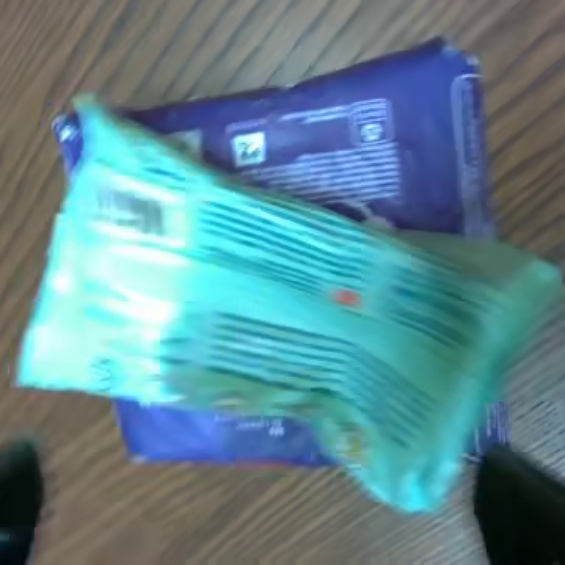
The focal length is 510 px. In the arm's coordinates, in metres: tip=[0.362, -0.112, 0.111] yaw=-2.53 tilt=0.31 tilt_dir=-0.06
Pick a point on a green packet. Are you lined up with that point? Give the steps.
Green packet: pixel (231, 303)
Going straight down, the gripper lands at: (298, 368)
Error right in the picture: about -0.019 m
Error up in the picture: about 0.018 m
Picture right, in the arm's axes = (cos(yaw), sin(yaw)) = (cos(-2.53), sin(-2.53)) = (-0.819, -0.574)
Picture up, in the arm's axes = (-sin(yaw), cos(yaw)) = (0.574, -0.819)
Move = error right * picture right + error up * picture up = -0.019 * (-0.819, -0.574) + 0.018 * (0.574, -0.819) = (0.026, -0.004) m
Target = tip + move = (0.362, -0.112) + (0.026, -0.004) = (0.388, -0.116) m
Length of the move = sqrt(0.026^2 + (-0.004)^2) = 0.026 m
Lined up (within 0.02 m)? 0.026 >= 0.02, so no
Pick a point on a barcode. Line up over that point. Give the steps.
Barcode: pixel (129, 211)
Going straight down, the gripper lands at: (298, 368)
Error right in the picture: about -0.046 m
Error up in the picture: about 0.043 m
Picture right, in the arm's axes = (cos(yaw), sin(yaw)) = (cos(-2.53), sin(-2.53)) = (-0.819, -0.574)
Picture up, in the arm's axes = (-sin(yaw), cos(yaw)) = (0.574, -0.819)
Move = error right * picture right + error up * picture up = -0.046 * (-0.819, -0.574) + 0.043 * (0.574, -0.819) = (0.062, -0.009) m
Target = tip + move = (0.362, -0.112) + (0.062, -0.009) = (0.424, -0.121) m
Length of the move = sqrt(0.062^2 + (-0.009)^2) = 0.063 m
Already lined up (within 0.02 m)? 0.063 >= 0.02, so no
